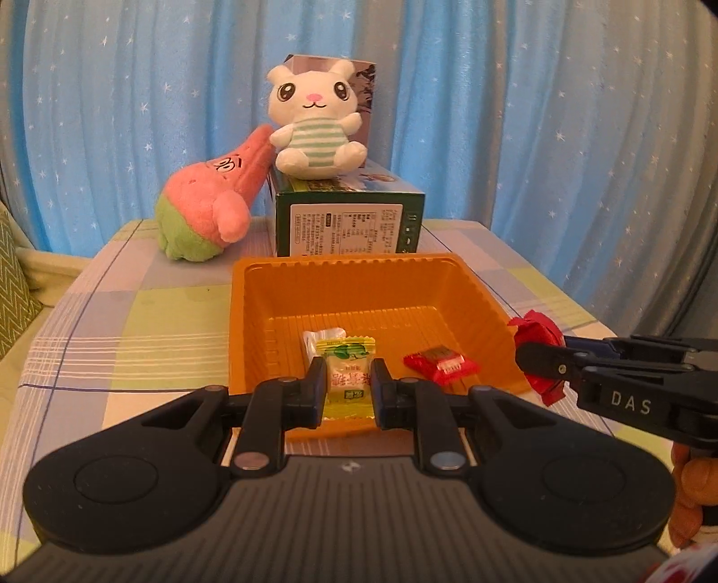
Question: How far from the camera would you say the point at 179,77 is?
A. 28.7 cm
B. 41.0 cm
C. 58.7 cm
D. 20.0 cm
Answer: C.

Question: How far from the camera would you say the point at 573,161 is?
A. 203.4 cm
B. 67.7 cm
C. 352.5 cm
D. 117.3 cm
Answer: B.

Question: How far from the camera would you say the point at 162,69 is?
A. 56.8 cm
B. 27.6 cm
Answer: A.

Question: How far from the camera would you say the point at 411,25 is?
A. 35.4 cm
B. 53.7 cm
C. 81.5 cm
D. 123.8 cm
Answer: B.

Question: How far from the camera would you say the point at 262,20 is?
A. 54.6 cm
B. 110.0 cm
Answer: A.

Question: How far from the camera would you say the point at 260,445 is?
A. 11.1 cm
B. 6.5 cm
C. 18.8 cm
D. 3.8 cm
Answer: B.

